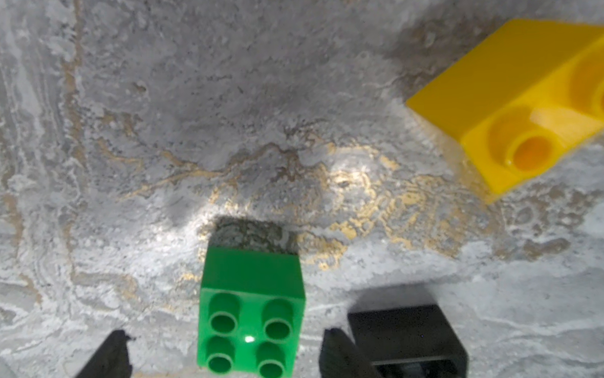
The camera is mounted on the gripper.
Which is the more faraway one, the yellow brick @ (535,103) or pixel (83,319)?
pixel (83,319)
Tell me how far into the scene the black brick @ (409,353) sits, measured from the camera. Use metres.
0.123 m
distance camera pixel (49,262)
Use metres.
0.113 m
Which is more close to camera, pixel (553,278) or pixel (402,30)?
pixel (402,30)
